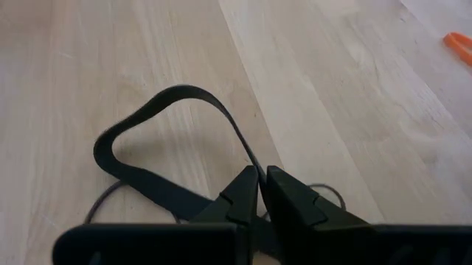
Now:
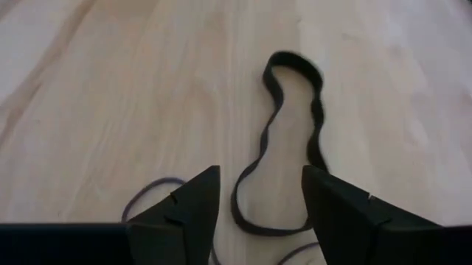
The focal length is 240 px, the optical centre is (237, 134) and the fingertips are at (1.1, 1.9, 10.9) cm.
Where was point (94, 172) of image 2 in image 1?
[40, 206]
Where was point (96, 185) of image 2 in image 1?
[46, 217]
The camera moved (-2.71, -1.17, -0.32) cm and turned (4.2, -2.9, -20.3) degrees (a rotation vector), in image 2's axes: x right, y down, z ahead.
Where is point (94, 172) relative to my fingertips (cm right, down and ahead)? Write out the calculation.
Match in image 1: (40, 206)
Lens distortion: small
With the camera's turn undone = (40, 206) rotated by (-4.2, 2.9, 20.3) degrees = (42, 152)
Parallax in x = 42 - 94 = -52 px
Pixels from centre = 42 - 237 = -195 px
Depth = (focal length * move right - pixels from centre * move ahead) / parallax = (240 * (-2.71) - (-195) * (-0.32)) / (-52) = (-650.4 - 62.4) / (-52) = -712.8 / (-52) = 13.7 cm
Right of the camera = (x - centre x) * depth / focal length = (94 - 237) * 13.7 / 240 = -8.2 cm
Down from the camera = (y - centre y) * depth / focal length = (172 - 134) * 13.7 / 240 = 2.2 cm
From the fingertips = (right, down, depth) - fingertips = (-8.2, 2.2, 13.7) - (1.1, 1.9, 10.9) = (-9.3, 0.3, 2.8) cm
Would the fingertips close on that exact spot? no
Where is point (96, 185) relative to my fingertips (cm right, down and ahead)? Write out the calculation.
Match in image 1: (46, 217)
Lens distortion: small
With the camera's turn undone = (46, 217) rotated by (-4.2, 2.9, 20.3) degrees = (43, 164)
Parallax in x = 43 - 96 = -53 px
Pixels from centre = 43 - 237 = -194 px
Depth = (focal length * move right - pixels from centre * move ahead) / parallax = (240 * (-2.71) - (-194) * (-0.32)) / (-53) = (-650.4 - 62.08) / (-53) = -712.48 / (-53) = 13.4 cm
Right of the camera = (x - centre x) * depth / focal length = (96 - 237) * 13.4 / 240 = -7.9 cm
Down from the camera = (y - centre y) * depth / focal length = (185 - 134) * 13.4 / 240 = 2.8 cm
From the fingertips = (right, down, depth) - fingertips = (-7.9, 2.8, 13.4) - (1.1, 1.9, 10.9) = (-9.0, 0.9, 2.5) cm
Would the fingertips close on that exact spot? no
